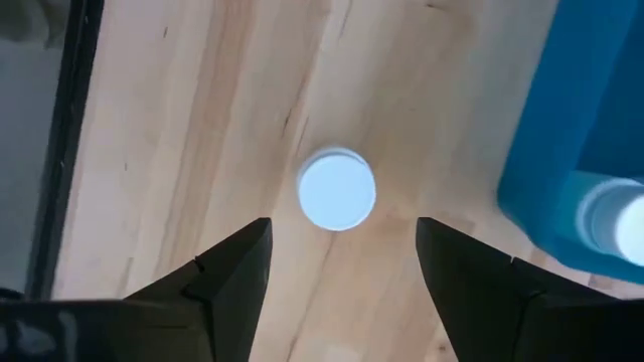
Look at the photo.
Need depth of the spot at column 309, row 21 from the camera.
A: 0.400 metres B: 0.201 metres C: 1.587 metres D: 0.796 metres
B
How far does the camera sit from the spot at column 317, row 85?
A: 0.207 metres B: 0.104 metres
A
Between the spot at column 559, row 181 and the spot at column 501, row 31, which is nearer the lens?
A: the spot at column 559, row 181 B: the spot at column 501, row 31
A
